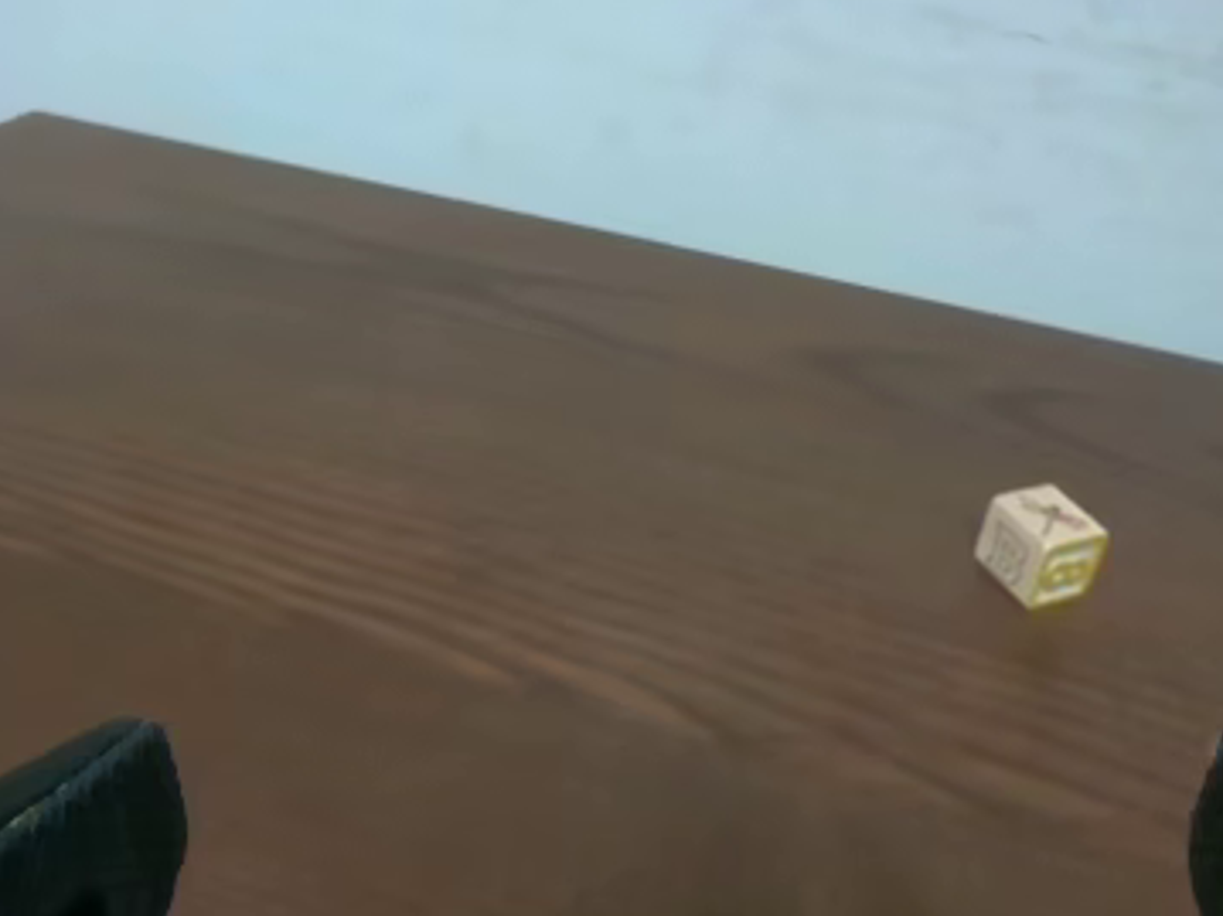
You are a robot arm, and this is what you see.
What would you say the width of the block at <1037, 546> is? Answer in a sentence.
That'd be about 4.5 cm.
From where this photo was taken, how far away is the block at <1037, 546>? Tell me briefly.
38.1 cm, roughly.
